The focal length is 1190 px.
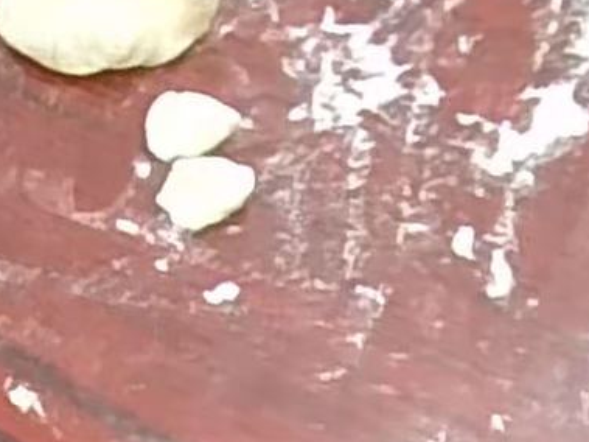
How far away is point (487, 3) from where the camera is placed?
42.0 centimetres

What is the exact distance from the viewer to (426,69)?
15.77 inches

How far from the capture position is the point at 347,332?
335 mm

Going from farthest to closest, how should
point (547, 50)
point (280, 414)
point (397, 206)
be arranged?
point (547, 50) > point (397, 206) > point (280, 414)

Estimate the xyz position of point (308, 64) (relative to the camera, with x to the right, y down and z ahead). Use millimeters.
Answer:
(4, -52, 402)

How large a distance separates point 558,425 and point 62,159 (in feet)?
0.565

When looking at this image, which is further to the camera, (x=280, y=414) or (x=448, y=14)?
(x=448, y=14)

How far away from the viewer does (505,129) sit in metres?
0.384

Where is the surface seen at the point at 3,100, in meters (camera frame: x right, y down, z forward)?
(-0.096, -0.040, 0.394)

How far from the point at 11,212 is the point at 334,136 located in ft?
0.342

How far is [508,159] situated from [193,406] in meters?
0.129

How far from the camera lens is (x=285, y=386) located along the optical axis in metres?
0.326

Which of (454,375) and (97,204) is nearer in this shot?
(454,375)

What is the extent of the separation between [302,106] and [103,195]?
0.072m

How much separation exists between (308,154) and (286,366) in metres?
0.078

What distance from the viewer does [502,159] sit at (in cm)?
37.5

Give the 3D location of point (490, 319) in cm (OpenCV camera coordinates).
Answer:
(5.5, 2.8, 33.9)

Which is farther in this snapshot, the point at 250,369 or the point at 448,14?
the point at 448,14

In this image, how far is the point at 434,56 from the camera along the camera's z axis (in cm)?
40.4

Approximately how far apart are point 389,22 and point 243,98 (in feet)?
0.198

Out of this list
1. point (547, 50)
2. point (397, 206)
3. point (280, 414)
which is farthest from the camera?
point (547, 50)

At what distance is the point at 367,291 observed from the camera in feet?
1.131

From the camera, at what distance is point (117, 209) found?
0.365 m
